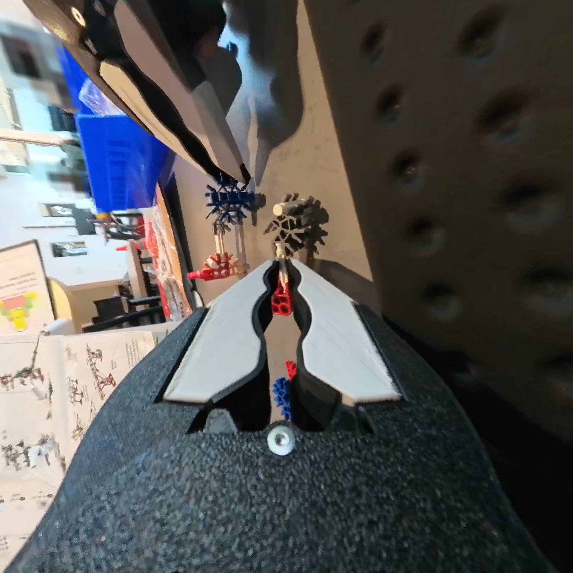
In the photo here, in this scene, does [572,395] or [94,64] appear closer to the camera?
[572,395]

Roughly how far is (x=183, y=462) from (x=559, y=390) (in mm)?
90

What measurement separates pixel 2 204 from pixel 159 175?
24.350ft

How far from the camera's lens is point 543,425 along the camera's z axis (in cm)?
6.4

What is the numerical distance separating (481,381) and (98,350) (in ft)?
1.00

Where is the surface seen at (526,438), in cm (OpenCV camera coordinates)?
(6.6, 4.2, 6.7)

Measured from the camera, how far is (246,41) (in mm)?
170

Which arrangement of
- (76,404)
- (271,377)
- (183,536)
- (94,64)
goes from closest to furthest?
(183,536), (94,64), (271,377), (76,404)

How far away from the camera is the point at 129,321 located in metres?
1.25

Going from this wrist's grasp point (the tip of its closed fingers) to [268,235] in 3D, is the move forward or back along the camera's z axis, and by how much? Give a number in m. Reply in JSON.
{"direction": "forward", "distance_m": 0.041}

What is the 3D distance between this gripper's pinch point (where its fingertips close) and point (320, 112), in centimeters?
8.4

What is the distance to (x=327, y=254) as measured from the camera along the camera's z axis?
14.5 centimetres

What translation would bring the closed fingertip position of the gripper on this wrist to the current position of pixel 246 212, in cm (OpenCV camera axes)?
(-3.6, -5.1, 6.2)

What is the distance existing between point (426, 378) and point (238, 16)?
0.832ft

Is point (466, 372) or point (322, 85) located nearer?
point (466, 372)

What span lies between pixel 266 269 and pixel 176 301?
0.43 metres

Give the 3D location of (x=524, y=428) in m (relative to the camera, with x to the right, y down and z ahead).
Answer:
(0.066, 0.039, 0.067)

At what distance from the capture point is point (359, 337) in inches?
3.21

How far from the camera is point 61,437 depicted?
0.28m

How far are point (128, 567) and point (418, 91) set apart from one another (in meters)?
0.13

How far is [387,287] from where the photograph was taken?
9.5 cm

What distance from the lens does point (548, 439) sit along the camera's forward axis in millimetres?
63

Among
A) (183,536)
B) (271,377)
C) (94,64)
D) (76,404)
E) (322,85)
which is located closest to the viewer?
(183,536)

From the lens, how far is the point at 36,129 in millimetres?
4969

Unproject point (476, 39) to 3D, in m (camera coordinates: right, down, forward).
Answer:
(0.049, -0.063, 0.062)

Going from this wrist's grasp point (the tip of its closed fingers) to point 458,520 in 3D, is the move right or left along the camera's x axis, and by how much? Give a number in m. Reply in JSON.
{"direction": "right", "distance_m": 0.029}
